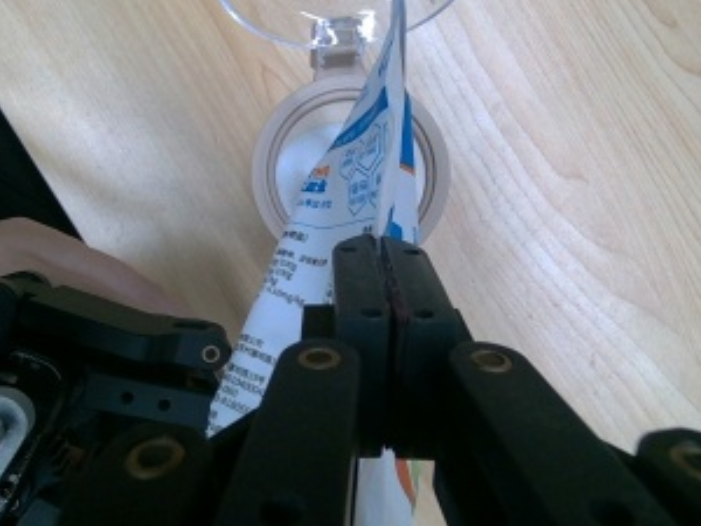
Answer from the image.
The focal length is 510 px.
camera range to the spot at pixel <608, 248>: 30.8 cm
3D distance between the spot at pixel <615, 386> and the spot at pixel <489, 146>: 16.3 cm
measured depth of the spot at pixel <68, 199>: 28.4 cm
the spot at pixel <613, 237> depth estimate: 30.8 cm
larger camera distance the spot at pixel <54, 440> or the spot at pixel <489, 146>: the spot at pixel <489, 146>
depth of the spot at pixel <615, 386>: 31.0 cm
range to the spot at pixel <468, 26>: 29.9 cm
